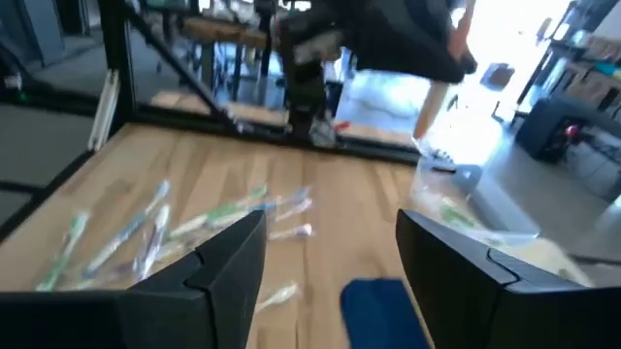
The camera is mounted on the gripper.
Looking at this photo, what's the depth of pixel (310, 190)?
Answer:
~1.9ft
Give me the depth of pixel (85, 70).
Answer:
~9.0ft
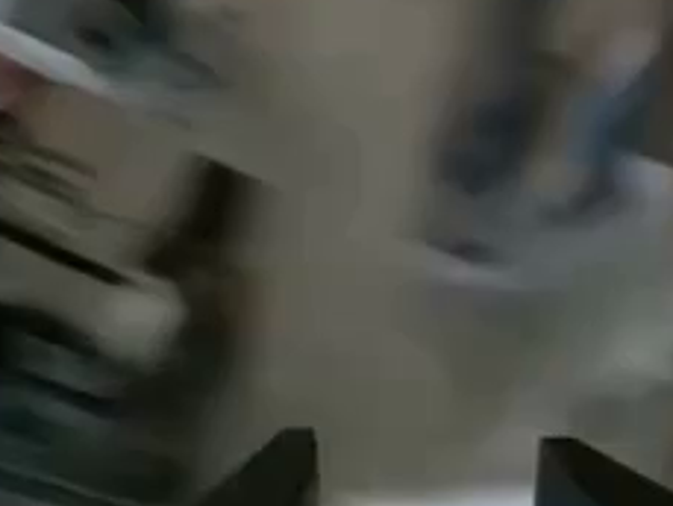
Looking at this photo, what's the depth of pixel (121, 489)?
Answer:
~10.4ft
Give me the depth of pixel (377, 166).
Answer:
~9.3ft
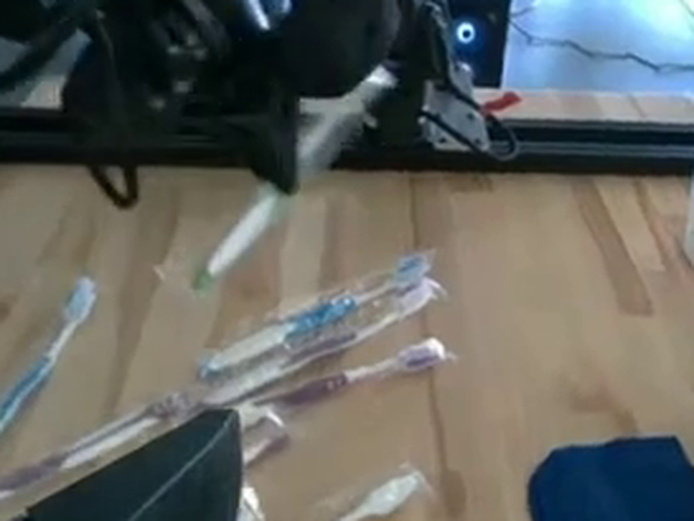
Looking at this photo, what's the depth of pixel (537, 21)?
Answer:
~11.8ft
Give me the depth of pixel (204, 385).
Answer:
~1.7ft
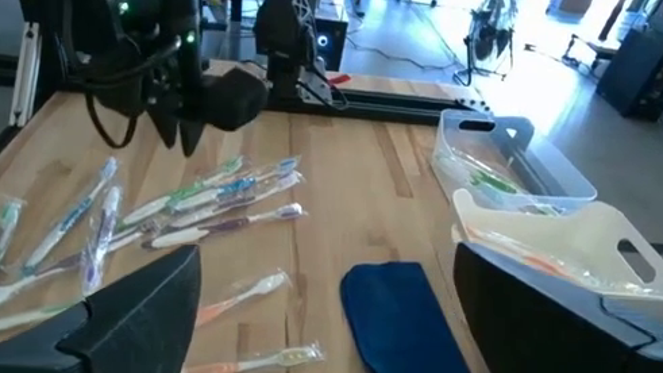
Looking at this photo, what's the depth of pixel (642, 54)?
Answer:
~10.1ft
Give me the depth of pixel (195, 114).
Answer:
~1.3ft
